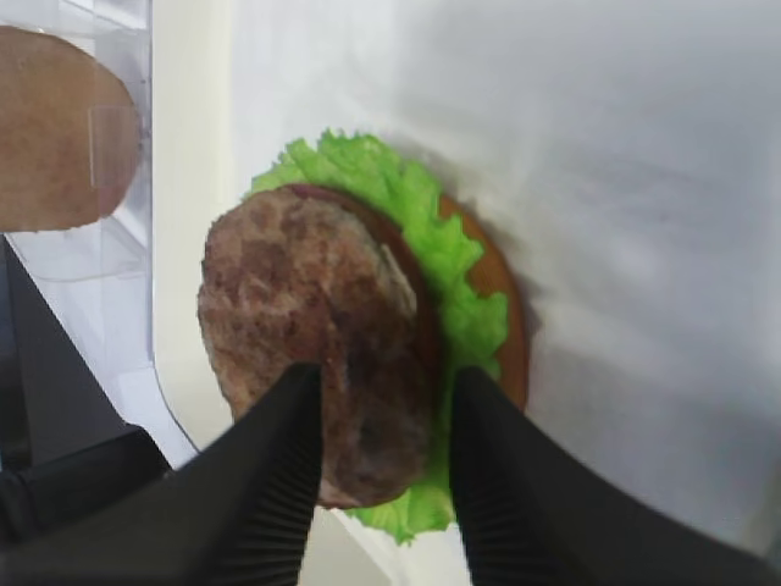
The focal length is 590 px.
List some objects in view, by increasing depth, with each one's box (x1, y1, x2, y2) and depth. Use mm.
white cutting board: [154, 0, 781, 553], 121 mm
green lettuce leaf: [247, 131, 508, 544], 135 mm
brown bun slice: [439, 195, 528, 409], 137 mm
brown bun slice: [0, 26, 140, 232], 281 mm

